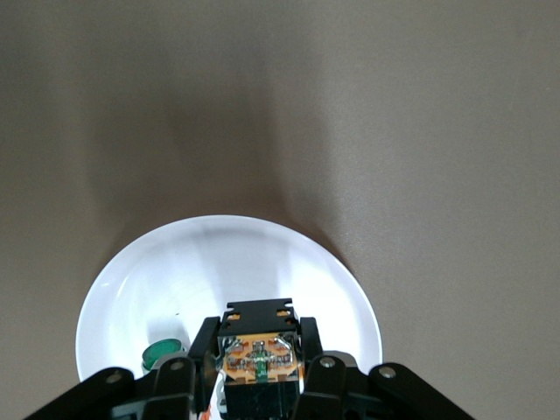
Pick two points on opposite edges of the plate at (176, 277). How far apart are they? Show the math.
Real size ~ 16.2 cm
Edge pixels: (85, 298), (363, 292)
Apparent size = sqrt((363 - 85)**2 + (298 - 292)**2) = 278 px
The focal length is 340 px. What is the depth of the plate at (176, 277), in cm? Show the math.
Distance from the camera = focal length * real size / apparent size = 340 * 16.2 / 278 = 19.8 cm
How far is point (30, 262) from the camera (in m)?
0.21
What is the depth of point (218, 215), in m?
0.19
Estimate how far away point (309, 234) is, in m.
0.21
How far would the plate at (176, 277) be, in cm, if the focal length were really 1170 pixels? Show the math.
Distance from the camera = focal length * real size / apparent size = 1170 * 16.2 / 278 = 68.2 cm
